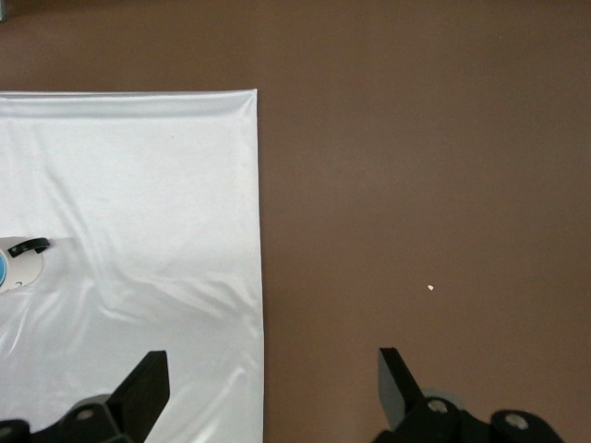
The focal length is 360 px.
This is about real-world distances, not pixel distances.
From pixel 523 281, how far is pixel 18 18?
995mm

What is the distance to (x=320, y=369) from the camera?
2.126ft

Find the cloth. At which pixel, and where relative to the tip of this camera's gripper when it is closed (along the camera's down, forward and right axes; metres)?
(138, 203), offset (-0.094, 0.459, -0.267)

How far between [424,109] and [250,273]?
421mm

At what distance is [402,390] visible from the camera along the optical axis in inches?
4.50

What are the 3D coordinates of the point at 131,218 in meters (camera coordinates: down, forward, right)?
(-0.008, 0.624, -0.291)

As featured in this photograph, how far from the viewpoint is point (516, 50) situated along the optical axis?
622mm

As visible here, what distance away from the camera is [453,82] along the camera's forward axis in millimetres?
623

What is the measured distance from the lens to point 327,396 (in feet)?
2.136

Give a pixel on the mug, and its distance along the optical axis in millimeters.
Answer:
(23, 266), 574 millimeters

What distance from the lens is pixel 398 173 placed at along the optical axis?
63.1cm

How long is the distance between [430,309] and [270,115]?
449 mm

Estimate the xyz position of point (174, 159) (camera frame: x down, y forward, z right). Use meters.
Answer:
(-0.111, 0.620, -0.215)

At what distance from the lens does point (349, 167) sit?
2.065 feet

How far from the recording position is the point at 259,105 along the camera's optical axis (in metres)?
0.621

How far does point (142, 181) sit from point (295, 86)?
0.313m
